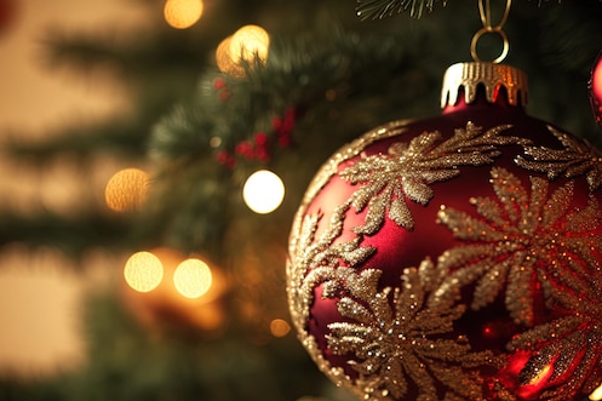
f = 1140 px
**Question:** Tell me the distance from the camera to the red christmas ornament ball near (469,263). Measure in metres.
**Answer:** Roughly 0.23 meters

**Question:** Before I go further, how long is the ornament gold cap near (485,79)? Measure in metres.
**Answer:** Roughly 0.02 meters

